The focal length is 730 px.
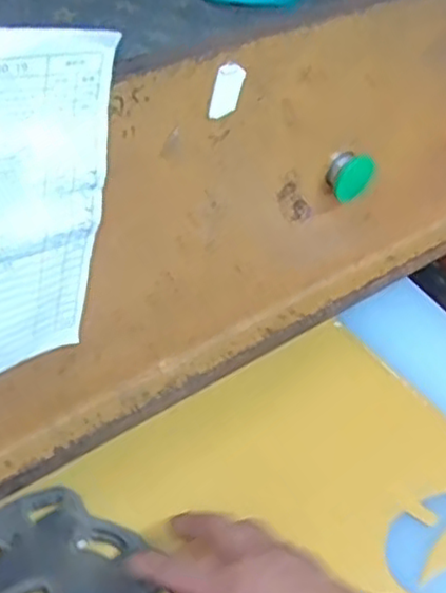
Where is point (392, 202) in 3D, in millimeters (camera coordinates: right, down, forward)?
(153, -84, 652)

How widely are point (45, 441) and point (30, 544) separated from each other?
0.073m

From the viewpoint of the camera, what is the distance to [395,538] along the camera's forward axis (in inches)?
22.08

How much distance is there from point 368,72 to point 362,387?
0.293 metres

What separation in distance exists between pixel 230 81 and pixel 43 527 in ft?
1.103

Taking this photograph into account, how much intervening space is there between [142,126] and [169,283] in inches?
5.34

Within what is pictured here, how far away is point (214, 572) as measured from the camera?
430mm

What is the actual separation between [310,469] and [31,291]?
0.364 metres

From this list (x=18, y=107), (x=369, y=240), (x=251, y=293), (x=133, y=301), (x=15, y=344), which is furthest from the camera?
(x=369, y=240)

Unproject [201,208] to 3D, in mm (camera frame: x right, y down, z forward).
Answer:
(-14, -58, 487)

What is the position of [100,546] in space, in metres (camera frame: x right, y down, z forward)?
(-0.089, 0.182, 0.526)

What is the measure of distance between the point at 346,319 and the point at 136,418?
1.026 ft

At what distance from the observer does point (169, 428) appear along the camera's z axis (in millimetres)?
717

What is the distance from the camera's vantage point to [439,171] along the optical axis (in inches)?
25.92

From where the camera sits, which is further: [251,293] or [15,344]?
[251,293]

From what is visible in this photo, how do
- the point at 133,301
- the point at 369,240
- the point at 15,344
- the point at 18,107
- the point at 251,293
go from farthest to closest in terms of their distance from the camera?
the point at 369,240 > the point at 251,293 > the point at 133,301 > the point at 15,344 > the point at 18,107

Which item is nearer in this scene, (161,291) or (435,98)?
(161,291)

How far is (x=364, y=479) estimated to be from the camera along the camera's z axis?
0.659 m

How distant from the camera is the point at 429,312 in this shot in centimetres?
73.1

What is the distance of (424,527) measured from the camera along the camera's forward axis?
1.860 ft

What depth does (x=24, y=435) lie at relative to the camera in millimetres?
528

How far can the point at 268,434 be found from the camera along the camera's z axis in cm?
70.4
